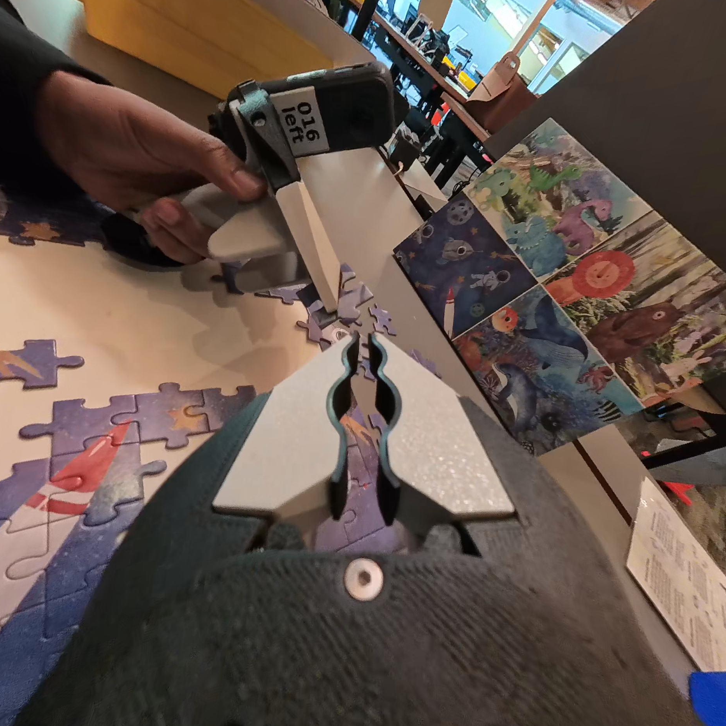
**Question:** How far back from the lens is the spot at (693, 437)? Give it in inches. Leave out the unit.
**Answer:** 106.2

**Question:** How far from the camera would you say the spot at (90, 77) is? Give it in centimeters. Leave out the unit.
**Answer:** 18.4

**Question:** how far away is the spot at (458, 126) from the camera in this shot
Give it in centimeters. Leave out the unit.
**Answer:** 212.2

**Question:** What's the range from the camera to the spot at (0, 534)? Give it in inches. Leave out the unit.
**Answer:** 4.7

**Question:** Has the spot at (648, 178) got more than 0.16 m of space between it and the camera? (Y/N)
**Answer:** Y

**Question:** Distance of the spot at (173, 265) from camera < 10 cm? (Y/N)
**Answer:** N

